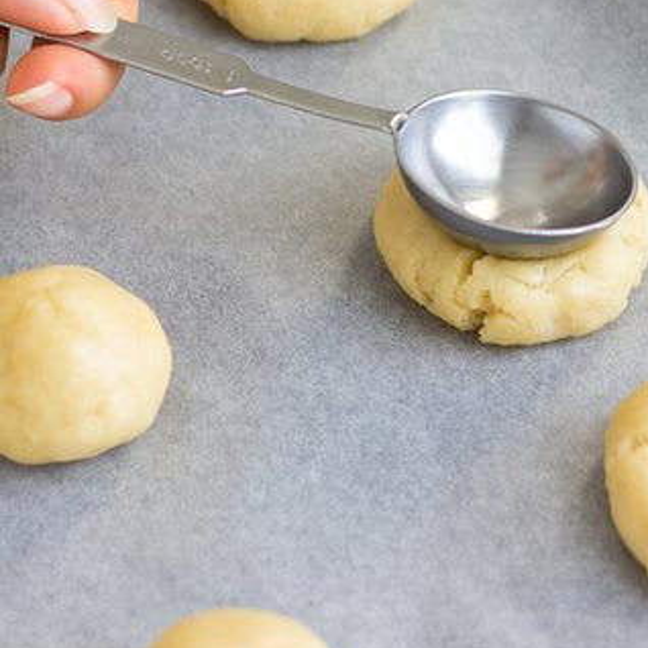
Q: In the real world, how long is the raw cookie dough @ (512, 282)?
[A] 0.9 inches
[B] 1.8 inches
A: B
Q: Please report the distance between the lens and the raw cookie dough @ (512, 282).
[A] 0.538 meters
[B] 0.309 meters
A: B
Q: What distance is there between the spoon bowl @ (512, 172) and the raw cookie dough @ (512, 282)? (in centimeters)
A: 2.2 centimeters
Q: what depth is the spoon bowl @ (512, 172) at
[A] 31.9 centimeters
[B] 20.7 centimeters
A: A
